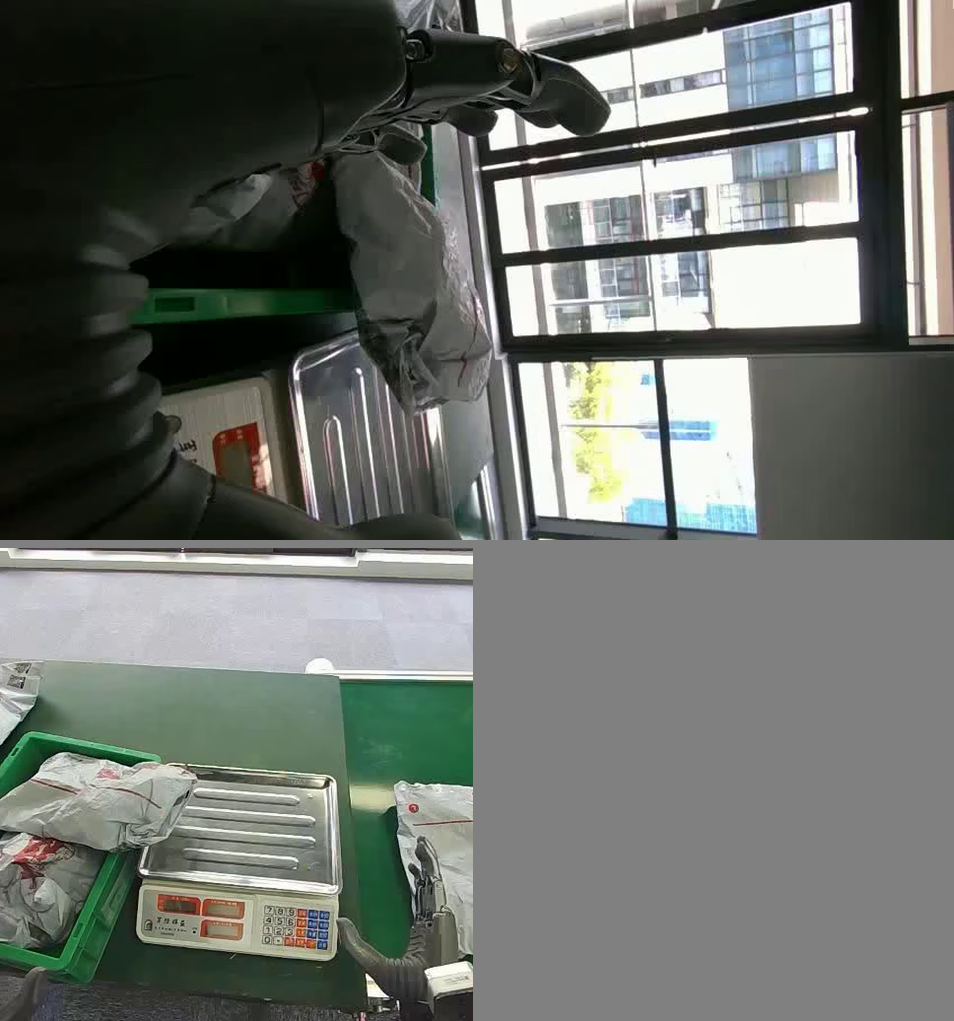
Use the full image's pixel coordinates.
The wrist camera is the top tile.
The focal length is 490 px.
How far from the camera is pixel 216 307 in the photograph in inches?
8.19

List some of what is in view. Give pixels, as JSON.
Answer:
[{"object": "plain pale wall panel", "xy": [856, 451]}]
